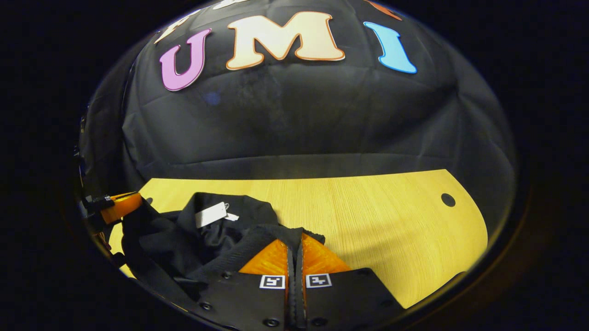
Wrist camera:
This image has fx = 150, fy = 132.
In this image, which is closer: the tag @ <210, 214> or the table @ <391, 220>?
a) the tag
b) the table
b
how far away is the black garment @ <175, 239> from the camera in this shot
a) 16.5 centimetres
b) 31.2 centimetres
a
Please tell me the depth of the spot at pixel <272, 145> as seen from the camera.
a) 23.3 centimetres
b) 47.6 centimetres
b
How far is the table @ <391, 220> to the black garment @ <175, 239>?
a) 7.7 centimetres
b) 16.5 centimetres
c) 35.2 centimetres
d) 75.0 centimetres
c
